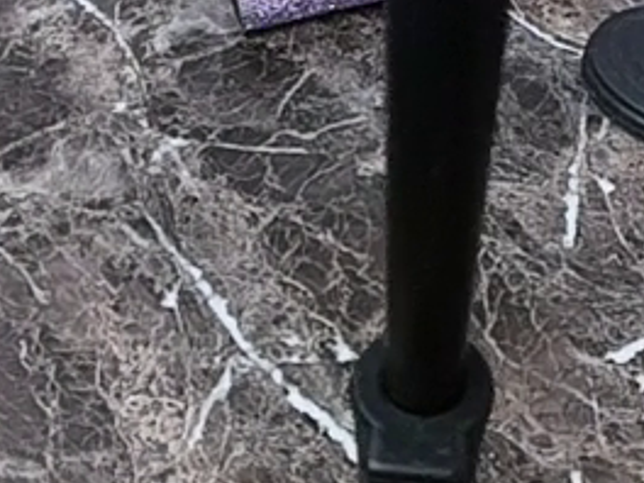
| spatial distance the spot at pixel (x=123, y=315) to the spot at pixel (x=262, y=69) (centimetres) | 15.5 |
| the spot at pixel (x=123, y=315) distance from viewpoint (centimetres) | 31.5 |
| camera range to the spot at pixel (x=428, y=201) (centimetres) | 7.7 |
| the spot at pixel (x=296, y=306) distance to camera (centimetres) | 31.4 |
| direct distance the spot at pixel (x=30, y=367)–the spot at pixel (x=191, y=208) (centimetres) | 9.5 |
